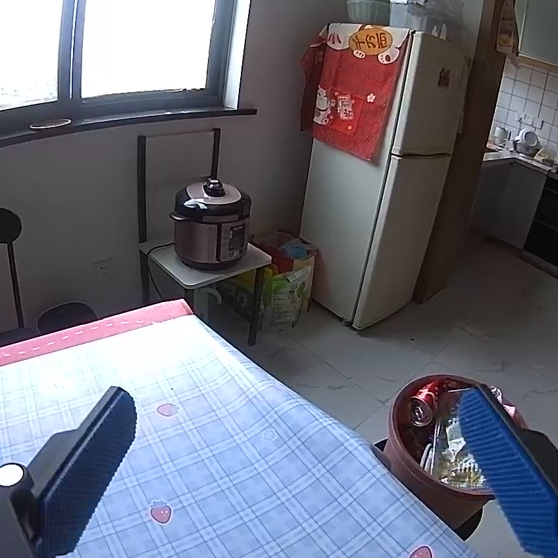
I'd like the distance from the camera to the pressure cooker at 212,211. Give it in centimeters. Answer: 128.1 centimeters.
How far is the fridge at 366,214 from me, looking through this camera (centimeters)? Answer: 167.2 centimeters.
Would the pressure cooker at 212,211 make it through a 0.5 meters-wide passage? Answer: Yes.
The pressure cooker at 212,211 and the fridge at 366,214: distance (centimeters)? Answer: 68.5 centimeters.
